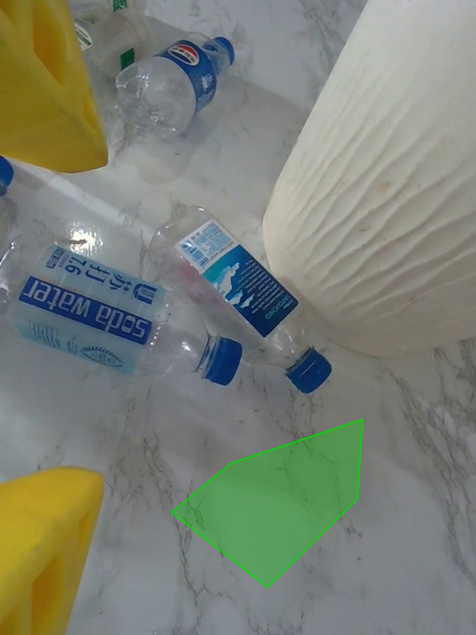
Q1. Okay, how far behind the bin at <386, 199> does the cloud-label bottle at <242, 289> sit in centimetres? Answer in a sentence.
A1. Seen from the camera, the cloud-label bottle at <242, 289> lies further off than the bin at <386, 199> by about 6.0 centimeters.

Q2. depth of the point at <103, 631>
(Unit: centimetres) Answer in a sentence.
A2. The depth of the point at <103, 631> is 22.6 centimeters.

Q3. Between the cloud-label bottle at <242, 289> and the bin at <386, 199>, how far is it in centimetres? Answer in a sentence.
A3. The bin at <386, 199> and the cloud-label bottle at <242, 289> sit about 10.7 centimeters from each other.

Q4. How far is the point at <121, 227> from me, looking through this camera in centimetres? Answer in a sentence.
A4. The camera sees the point at <121, 227> at a depth of 32.0 centimeters.

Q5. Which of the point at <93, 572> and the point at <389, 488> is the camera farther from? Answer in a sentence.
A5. Of the pair the point at <93, 572> and the point at <389, 488>, the one farther out is the point at <389, 488>.

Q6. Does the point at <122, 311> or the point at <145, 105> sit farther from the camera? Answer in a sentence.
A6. Measured from the camera, the farther of the point at <122, 311> and the point at <145, 105> is the point at <145, 105>.

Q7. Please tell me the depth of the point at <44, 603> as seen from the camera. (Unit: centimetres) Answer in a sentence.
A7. The depth of the point at <44, 603> is 7.0 centimeters.

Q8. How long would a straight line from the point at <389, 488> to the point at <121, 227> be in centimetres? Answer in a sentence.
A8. The direct distance between the point at <389, 488> and the point at <121, 227> works out to 30.4 centimeters.

